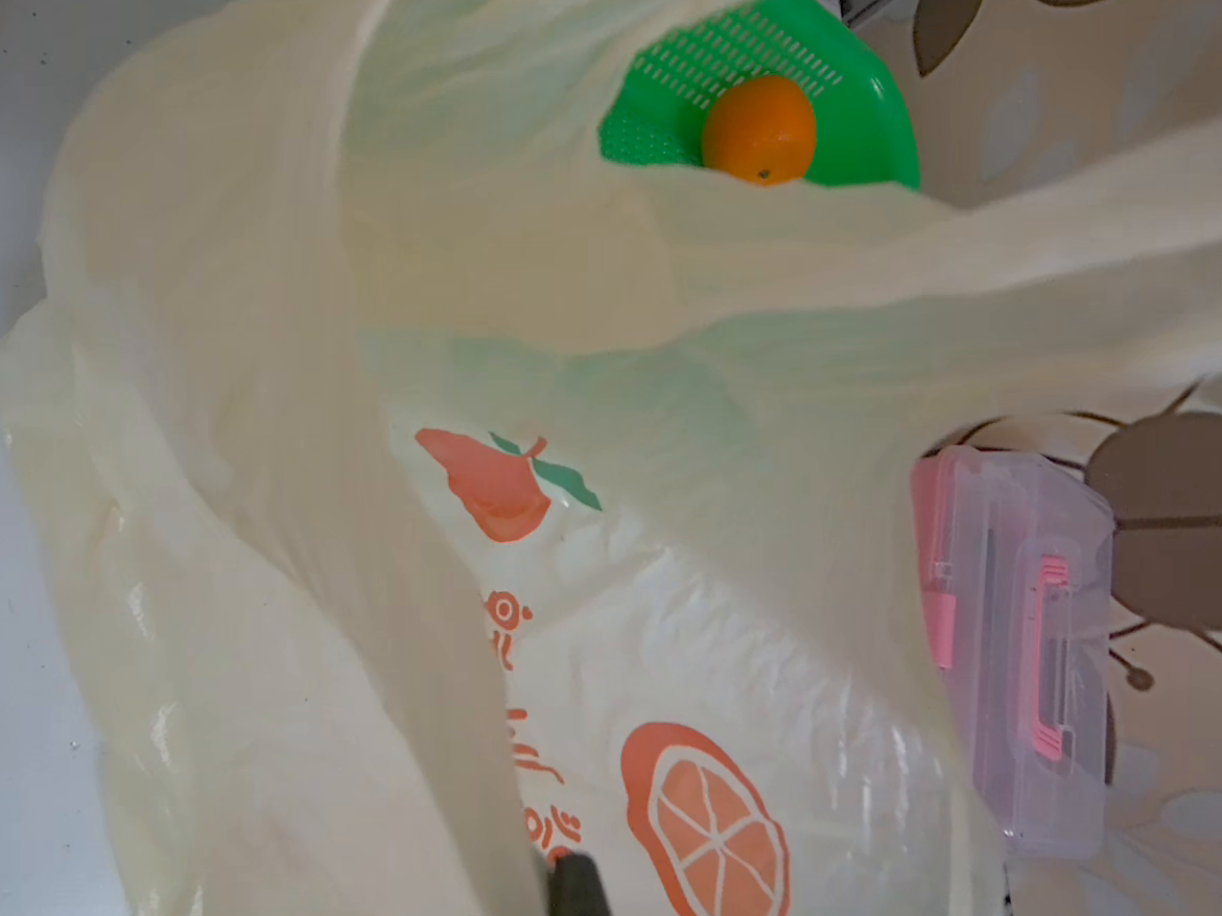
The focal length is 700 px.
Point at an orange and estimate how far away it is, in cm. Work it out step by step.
Position in the image: (759, 134)
Edges: (711, 110), (815, 146)
Size in pixels = √((815 - 711)² + (146 - 110)²) = 110 px
Physical size ≈ 7.3 cm
Depth = focal length · physical size / size in pixels = 700 · 7.3 / 110 = 46.5 cm
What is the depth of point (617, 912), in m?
0.150
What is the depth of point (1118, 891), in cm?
58.0
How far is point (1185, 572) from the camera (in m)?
0.518
